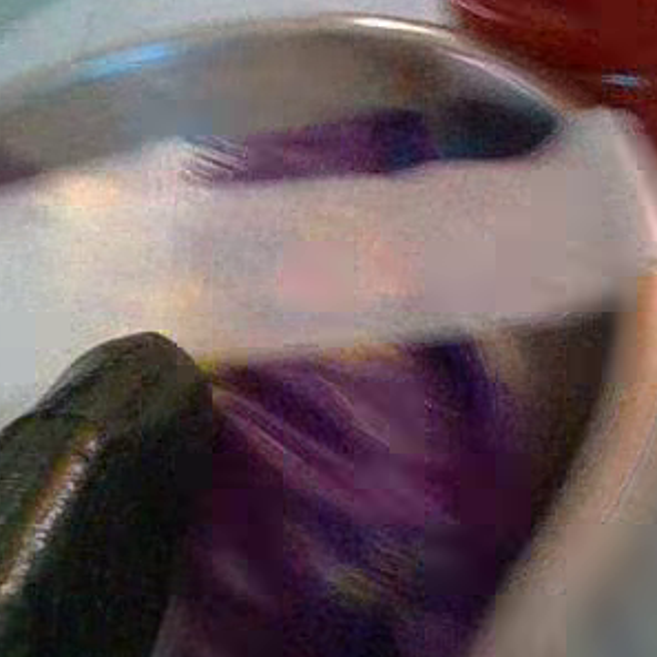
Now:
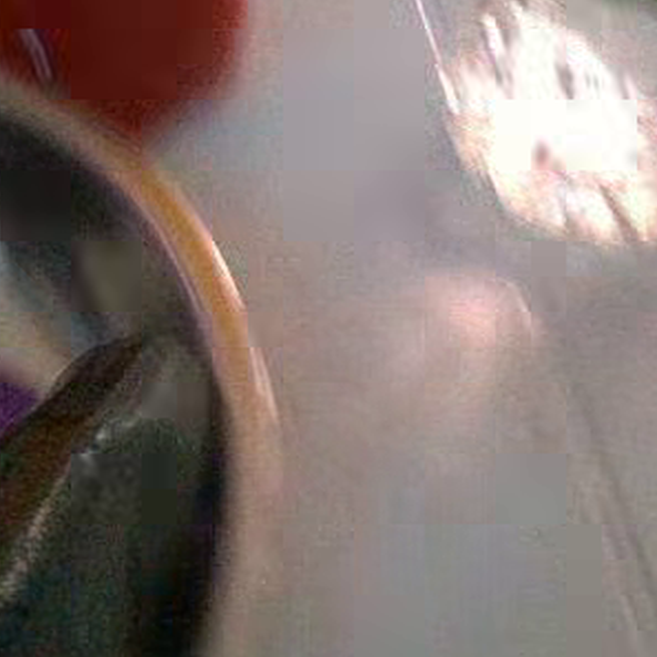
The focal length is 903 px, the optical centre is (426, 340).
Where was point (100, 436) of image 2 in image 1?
on the gripper
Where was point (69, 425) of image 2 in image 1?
on the gripper
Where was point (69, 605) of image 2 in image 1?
on the gripper
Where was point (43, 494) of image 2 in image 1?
on the gripper
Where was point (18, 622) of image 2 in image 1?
on the gripper
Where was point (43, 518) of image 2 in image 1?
on the gripper
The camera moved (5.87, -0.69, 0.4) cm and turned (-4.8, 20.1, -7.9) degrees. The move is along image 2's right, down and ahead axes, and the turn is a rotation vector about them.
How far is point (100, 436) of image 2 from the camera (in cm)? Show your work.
In image 1: it moves with the camera, so can't triangulate
Estimated depth ≈ 7.3 cm
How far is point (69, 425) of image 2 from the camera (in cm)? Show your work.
In image 1: it moves with the camera, so can't triangulate
Estimated depth ≈ 7.5 cm
